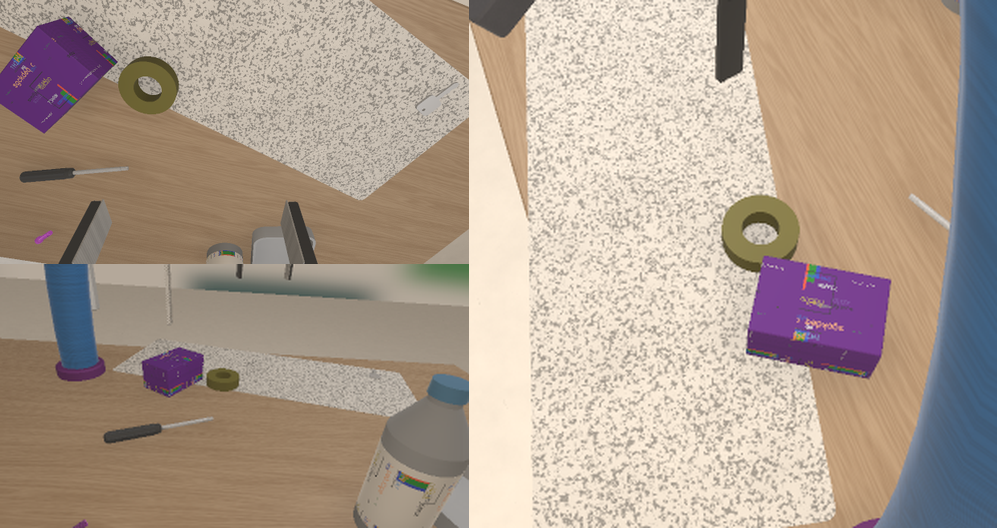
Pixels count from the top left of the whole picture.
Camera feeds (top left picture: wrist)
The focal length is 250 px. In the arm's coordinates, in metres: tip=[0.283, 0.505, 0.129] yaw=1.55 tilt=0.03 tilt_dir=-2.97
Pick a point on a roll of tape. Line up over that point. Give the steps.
Roll of tape: at (140, 97)
Where the gripper would land: (210, 71)
Gap right in the picture ≈ -0.082 m
Gap up in the picture ≈ -0.028 m
Picture right, in the arm's axes = (cos(yaw), sin(yaw)) = (cos(1.55), sin(1.55)) = (0.021, 1.000)
Picture up, in the arm's axes = (-sin(yaw), cos(yaw)) = (-1.000, 0.021)
Move = gap right × picture right + gap up × picture up = -0.082 × (0.021, 1.000) + (-0.028) × (-1.000, 0.021) = (0.026, -0.083) m
Target = tip + move = (0.283, 0.505) + (0.026, -0.083) = (0.309, 0.422) m
Length of the move = √(0.026² + (-0.083)²) = 0.087 m
Lined up before the move (within 0.02 m)? 0.087 ≥ 0.02, so no
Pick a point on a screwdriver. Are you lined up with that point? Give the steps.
Screwdriver: at (62, 174)
Where the gripper would land: (210, 71)
Gap right in the picture ≈ -0.213 m
Gap up in the picture ≈ -0.152 m
Picture right, in the arm's axes = (cos(yaw), sin(yaw)) = (cos(1.55), sin(1.55)) = (0.021, 1.000)
Picture up, in the arm's axes = (-sin(yaw), cos(yaw)) = (-1.000, 0.021)
Move = gap right × picture right + gap up × picture up = -0.213 × (0.021, 1.000) + (-0.152) × (-1.000, 0.021) = (0.148, -0.216) m
Target = tip + move = (0.283, 0.505) + (0.148, -0.216) = (0.431, 0.289) m
Length of the move = √(0.148² + (-0.216)²) = 0.262 m
Lined up (within 0.02 m)? 0.262 ≥ 0.02, so no
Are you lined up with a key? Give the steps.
Key: at (434, 101)
Where the gripper would land: (210, 71)
Gap right in the picture ≈ 0.281 m
Gap up in the picture ≈ -0.031 m
Picture right, in the arm's axes = (cos(yaw), sin(yaw)) = (cos(1.55), sin(1.55)) = (0.021, 1.000)
Picture up, in the arm's axes = (-sin(yaw), cos(yaw)) = (-1.000, 0.021)
Move = gap right × picture right + gap up × picture up = 0.281 × (0.021, 1.000) + (-0.031) × (-1.000, 0.021) = (0.037, 0.280) m
Target = tip + move = (0.283, 0.505) + (0.037, 0.280) = (0.320, 0.785) m
Length of the move = √(0.037² + 0.280²) = 0.282 m
Lined up (within 0.02 m)? 0.282 ≥ 0.02, so no
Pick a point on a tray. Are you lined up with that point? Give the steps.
Tray: at (271, 247)
Where the gripper would land: (210, 71)
Gap right in the picture ≈ 0.116 m
Gap up in the picture ≈ -0.347 m
Picture right, in the arm's axes = (cos(yaw), sin(yaw)) = (cos(1.55), sin(1.55)) = (0.021, 1.000)
Picture up, in the arm's axes = (-sin(yaw), cos(yaw)) = (-1.000, 0.021)
Move = gap right × picture right + gap up × picture up = 0.116 × (0.021, 1.000) + (-0.347) × (-1.000, 0.021) = (0.349, 0.109) m
Target = tip + move = (0.283, 0.505) + (0.349, 0.109) = (0.632, 0.614) m
Length of the move = √(0.349² + 0.109²) = 0.366 m
Lined up (within 0.02 m)? 0.366 ≥ 0.02, so no
